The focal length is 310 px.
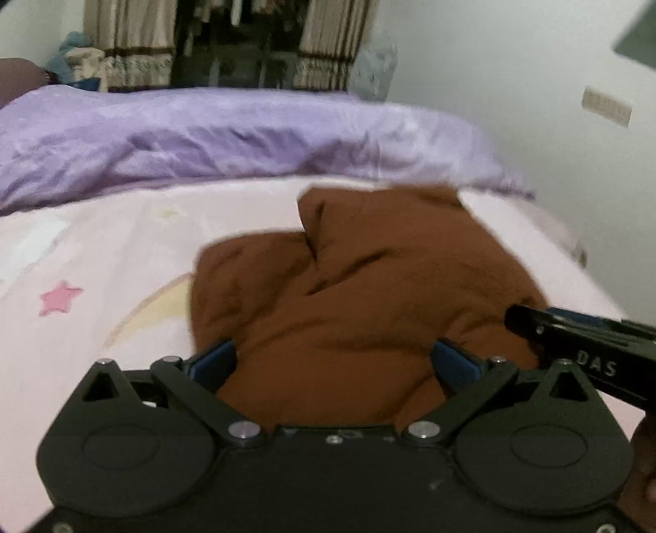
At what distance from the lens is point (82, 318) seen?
0.198 m

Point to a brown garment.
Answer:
(369, 279)

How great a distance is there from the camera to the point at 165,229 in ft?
1.062

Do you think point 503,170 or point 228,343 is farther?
point 503,170

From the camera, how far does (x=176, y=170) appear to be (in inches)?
16.83

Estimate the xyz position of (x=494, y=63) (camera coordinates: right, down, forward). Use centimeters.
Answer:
(84.7, -109.1, 121.6)

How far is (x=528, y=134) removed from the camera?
1.149m

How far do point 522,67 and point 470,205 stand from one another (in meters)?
1.211

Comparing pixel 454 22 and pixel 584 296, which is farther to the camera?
pixel 454 22

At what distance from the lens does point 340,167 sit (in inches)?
20.94

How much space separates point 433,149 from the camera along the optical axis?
0.657 m

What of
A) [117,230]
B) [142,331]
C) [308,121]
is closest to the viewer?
[142,331]

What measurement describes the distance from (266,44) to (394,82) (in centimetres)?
149.0

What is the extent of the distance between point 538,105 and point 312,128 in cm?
122.5

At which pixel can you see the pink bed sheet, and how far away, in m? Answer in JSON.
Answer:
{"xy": [103, 254], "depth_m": 0.267}

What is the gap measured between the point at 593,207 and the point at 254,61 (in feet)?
10.379

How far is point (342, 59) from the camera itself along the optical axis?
210.5cm

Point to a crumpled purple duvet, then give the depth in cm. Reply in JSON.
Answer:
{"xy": [205, 135], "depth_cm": 46.5}

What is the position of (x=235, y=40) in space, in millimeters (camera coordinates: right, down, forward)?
(-1005, -2239, 2306)

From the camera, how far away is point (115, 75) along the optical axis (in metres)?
1.391
